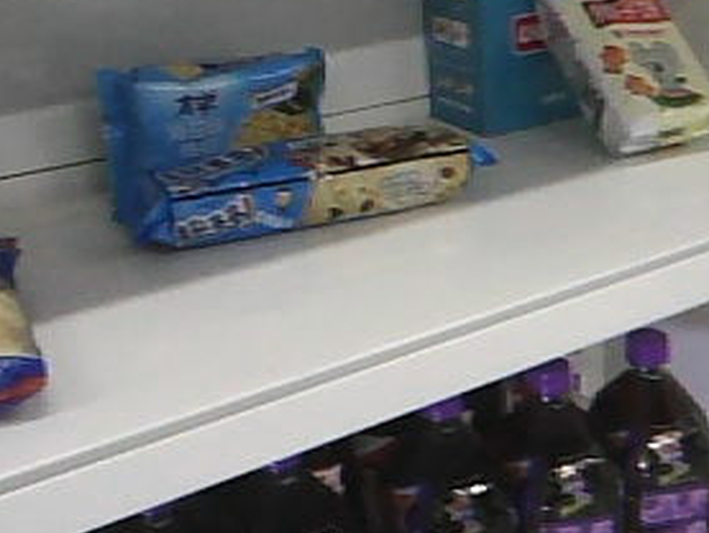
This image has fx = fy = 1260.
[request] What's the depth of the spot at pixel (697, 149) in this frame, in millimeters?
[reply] Roughly 896 mm
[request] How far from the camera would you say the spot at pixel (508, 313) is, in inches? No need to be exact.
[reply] Roughly 26 in
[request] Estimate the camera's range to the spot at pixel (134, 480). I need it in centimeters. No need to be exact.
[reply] Roughly 58 cm
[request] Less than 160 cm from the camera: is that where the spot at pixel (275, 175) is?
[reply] Yes
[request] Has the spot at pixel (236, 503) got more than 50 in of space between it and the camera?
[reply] No
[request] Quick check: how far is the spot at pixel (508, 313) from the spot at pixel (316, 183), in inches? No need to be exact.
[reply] Roughly 7 in
